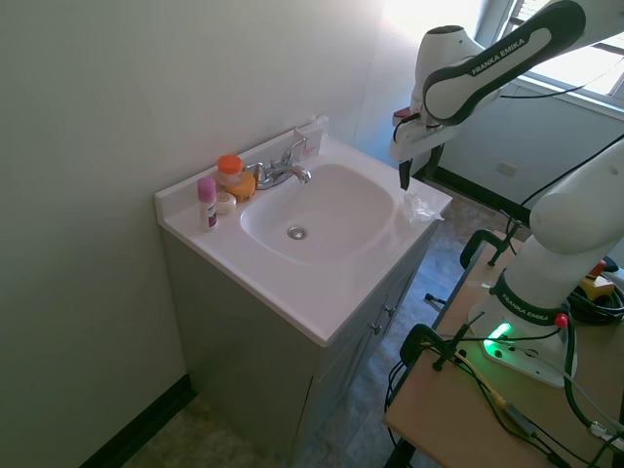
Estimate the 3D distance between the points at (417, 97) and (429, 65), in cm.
6.8
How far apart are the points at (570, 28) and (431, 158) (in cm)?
43.6
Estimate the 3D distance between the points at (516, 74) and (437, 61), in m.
0.181
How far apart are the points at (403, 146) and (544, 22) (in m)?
0.330
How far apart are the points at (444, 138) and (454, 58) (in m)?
0.209
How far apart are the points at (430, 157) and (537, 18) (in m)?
0.421
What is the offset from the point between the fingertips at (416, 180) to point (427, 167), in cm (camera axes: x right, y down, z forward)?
2.9, -3.5, 0.6
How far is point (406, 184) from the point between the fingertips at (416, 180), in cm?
5.2
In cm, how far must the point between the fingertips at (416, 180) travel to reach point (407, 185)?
5.2
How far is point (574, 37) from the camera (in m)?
0.526
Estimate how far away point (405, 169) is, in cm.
89.1
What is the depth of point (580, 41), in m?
0.534
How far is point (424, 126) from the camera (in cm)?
82.4
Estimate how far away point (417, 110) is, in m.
0.805
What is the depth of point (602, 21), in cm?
51.5
